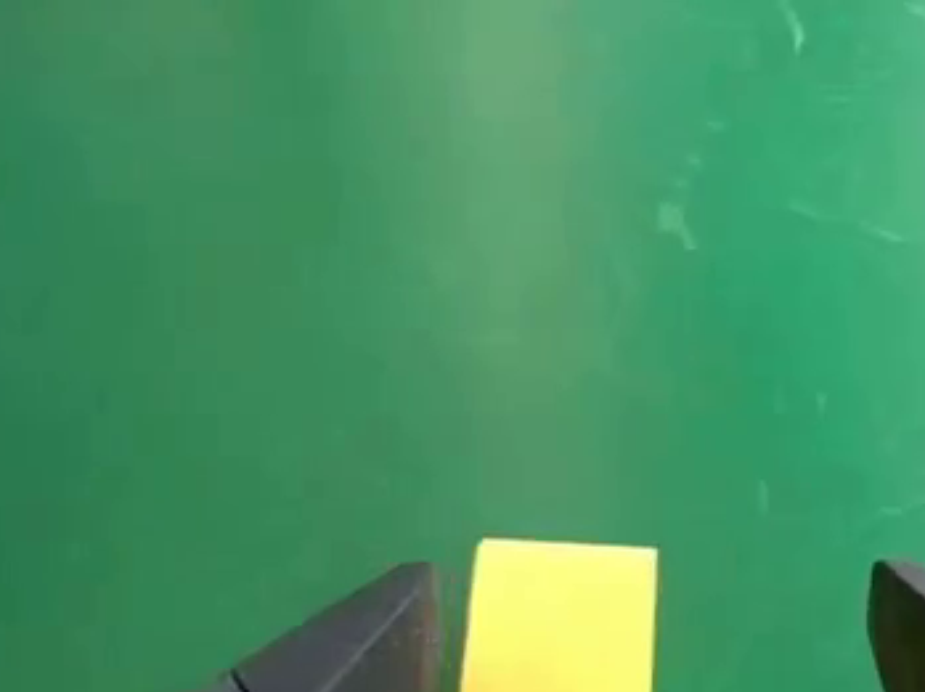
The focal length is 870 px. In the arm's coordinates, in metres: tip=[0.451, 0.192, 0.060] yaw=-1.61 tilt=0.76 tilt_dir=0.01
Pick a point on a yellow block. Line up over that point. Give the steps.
Yellow block: pixel (560, 595)
Spot straight below the gripper: (664, 674)
Offset right in the picture ≈ -0.017 m
Offset up in the picture ≈ 0.008 m
Picture right, in the arm's axes = (cos(yaw), sin(yaw)) = (cos(-1.61), sin(-1.61)) = (-0.039, -0.999)
Picture up, in the arm's axes = (-sin(yaw), cos(yaw)) = (0.999, -0.039)
Move = offset right × picture right + offset up × picture up = -0.017 × (-0.039, -0.999) + 0.008 × (0.999, -0.039) = (0.009, 0.017) m
Goal = tip + move = (0.451, 0.192) + (0.009, 0.017) = (0.460, 0.209) m
Distance to move = √(0.009² + 0.017²) = 0.019 m
Lined up to begin with (within 0.02 m)? 0.019 < 0.02, so yes
